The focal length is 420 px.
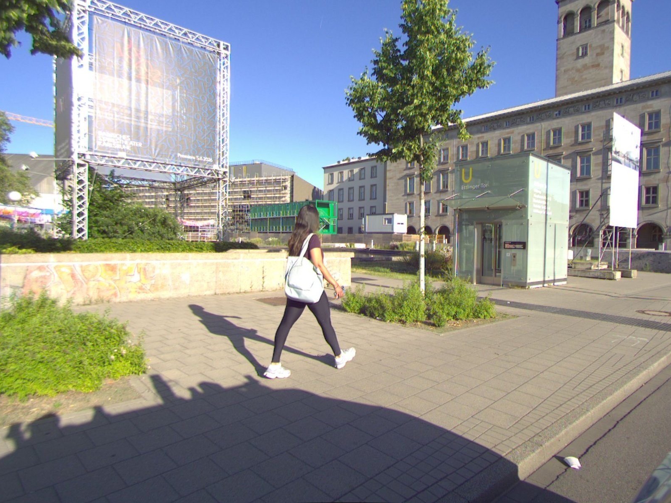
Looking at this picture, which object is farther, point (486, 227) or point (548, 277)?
point (486, 227)

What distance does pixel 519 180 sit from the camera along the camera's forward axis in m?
13.3

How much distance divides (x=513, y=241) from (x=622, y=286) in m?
4.17

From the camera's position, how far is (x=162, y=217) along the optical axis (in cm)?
1551

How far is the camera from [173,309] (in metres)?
7.53

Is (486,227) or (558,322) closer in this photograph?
(558,322)

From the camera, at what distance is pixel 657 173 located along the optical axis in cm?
4621

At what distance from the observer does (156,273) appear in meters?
8.71

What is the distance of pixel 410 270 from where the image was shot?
17.9 meters

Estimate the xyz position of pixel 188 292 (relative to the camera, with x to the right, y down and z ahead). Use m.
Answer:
(-3.17, 0.86, 9.14)

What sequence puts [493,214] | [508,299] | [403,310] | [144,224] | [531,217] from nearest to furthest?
[403,310] < [508,299] < [531,217] < [493,214] < [144,224]

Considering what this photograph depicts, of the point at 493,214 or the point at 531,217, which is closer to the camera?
the point at 531,217

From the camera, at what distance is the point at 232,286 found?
9807 mm

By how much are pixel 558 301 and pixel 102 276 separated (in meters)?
10.1

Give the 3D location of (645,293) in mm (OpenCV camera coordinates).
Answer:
(9303, 1207, 12239)

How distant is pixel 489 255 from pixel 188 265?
1049cm

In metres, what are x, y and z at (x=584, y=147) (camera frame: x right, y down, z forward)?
(31.72, -12.72, 51.86)

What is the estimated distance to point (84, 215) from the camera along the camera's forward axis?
44.8ft

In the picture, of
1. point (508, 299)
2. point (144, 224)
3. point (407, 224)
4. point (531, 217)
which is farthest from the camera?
point (407, 224)

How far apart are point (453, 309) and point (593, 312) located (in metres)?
3.33

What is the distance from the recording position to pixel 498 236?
14.3 meters

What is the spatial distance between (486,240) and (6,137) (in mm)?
76100

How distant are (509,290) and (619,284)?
18.7 feet
